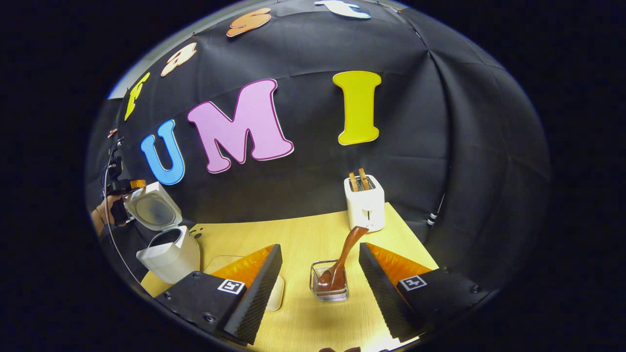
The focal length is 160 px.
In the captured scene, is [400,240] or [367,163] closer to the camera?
[400,240]

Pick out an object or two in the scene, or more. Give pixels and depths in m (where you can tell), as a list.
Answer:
- pale rounded dish [275, 293]: 0.263 m
- clear chopstick holder [329, 289]
- white rice cooker [168, 252]
- brown wooden spoon [345, 257]
- white toaster [364, 203]: 0.454 m

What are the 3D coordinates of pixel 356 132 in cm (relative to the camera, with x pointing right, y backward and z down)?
(15.4, -52.0, -17.4)

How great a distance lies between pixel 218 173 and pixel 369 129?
1.985ft

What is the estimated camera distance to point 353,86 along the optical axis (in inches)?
16.54

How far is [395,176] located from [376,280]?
599 millimetres

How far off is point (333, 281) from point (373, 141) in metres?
0.526

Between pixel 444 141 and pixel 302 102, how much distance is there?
1.872ft

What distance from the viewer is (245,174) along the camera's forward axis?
562 mm

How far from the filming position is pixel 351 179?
549 mm

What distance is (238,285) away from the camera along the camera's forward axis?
0.204 ft

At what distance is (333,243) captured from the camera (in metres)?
0.489

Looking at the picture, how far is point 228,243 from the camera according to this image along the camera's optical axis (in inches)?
22.36

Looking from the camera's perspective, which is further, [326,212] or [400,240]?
[326,212]

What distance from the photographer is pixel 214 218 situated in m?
0.692

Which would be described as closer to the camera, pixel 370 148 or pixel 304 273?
pixel 304 273

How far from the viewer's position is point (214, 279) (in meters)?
0.060

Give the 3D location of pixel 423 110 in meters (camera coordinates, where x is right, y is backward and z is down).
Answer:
(0.428, -0.443, -0.294)
